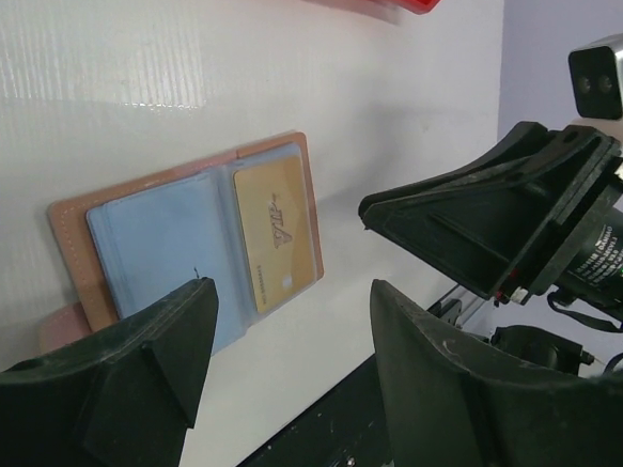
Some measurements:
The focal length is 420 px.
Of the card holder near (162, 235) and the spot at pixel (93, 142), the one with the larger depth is the card holder near (162, 235).
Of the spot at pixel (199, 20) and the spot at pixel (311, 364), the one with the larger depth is the spot at pixel (311, 364).
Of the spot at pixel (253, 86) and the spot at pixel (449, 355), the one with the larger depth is the spot at pixel (253, 86).
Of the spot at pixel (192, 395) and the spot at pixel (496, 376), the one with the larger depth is the spot at pixel (192, 395).
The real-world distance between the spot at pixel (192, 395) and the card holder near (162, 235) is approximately 0.098m.
